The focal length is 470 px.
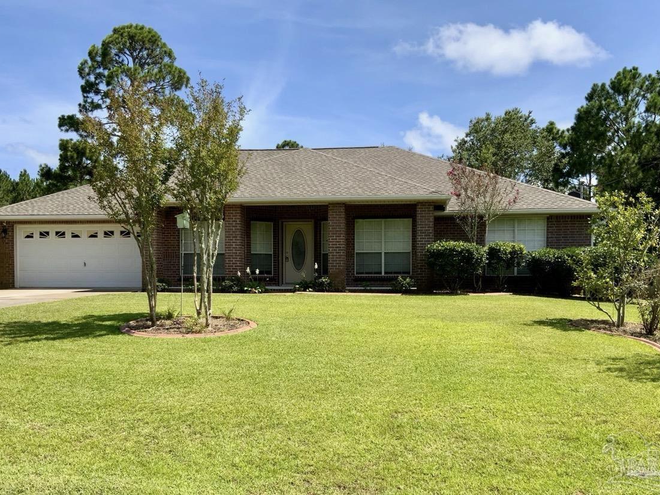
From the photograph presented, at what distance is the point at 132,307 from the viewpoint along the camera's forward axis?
38.6ft

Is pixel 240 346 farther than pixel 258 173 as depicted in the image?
No

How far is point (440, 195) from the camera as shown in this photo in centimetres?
1515

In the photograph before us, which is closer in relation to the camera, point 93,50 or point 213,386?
point 213,386

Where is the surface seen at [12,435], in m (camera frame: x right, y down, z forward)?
(-2.73, 1.61, 4.02)

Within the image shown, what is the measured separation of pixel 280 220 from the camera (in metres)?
17.8

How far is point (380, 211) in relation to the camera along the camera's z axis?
16719 millimetres

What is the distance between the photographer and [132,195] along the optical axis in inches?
343

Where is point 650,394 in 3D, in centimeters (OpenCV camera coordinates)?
(345, 159, 511)

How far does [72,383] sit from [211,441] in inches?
98.6

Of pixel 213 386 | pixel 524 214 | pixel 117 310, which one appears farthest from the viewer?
pixel 524 214

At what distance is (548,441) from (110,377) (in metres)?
4.77

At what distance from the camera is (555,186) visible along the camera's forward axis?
3596 cm

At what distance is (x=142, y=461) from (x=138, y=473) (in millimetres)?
173

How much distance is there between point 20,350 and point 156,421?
4.01m

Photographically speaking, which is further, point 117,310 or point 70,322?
point 117,310

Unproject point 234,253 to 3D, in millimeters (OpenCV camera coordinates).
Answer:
(-3293, 194, 16129)

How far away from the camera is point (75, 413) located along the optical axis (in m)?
4.51

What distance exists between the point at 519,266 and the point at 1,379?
14569 mm

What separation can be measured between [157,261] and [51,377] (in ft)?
37.6

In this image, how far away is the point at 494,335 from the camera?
26.8 ft

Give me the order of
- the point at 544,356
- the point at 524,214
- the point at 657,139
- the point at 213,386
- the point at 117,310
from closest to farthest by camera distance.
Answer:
the point at 213,386, the point at 544,356, the point at 117,310, the point at 524,214, the point at 657,139

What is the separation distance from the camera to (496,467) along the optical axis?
3.49 meters
